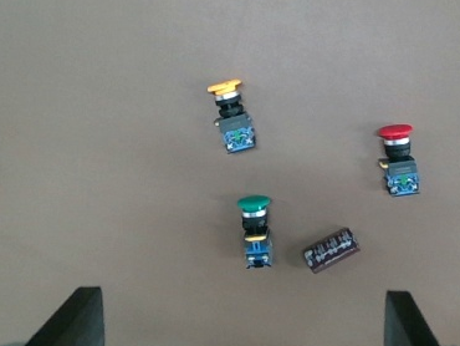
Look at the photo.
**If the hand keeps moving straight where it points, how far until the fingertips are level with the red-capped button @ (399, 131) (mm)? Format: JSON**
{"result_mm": 381}

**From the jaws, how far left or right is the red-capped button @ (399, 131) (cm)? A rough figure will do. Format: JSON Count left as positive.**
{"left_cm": -15}

